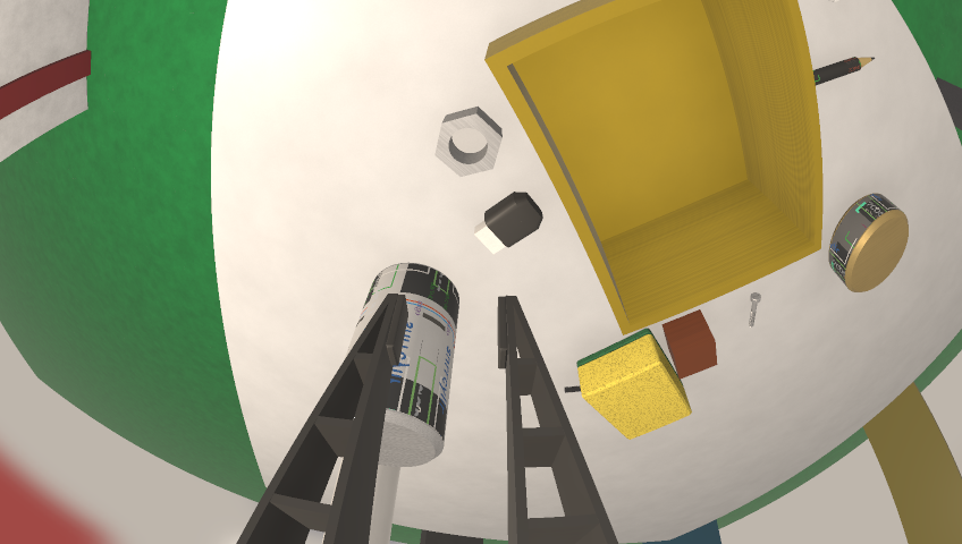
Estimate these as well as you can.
Question: How far must you still advance to be level with the sponge at (633, 385)?
a. 7.4 cm
b. 11.5 cm
Answer: a. 7.4 cm

Question: Would the gripper have to move left or right to meet the bolt at (753, 308)?
a. right
b. left
Answer: a. right

Question: If I wanted my jaws lined up with the pen at (840, 69), how far would I slide sideways?
a. 23.4 cm to the left
b. 23.4 cm to the right
Answer: b. 23.4 cm to the right

Question: Distance from the end of the fingers to the can at (419, 362), please.
a. 15.2 cm
b. 8.8 cm
Answer: b. 8.8 cm

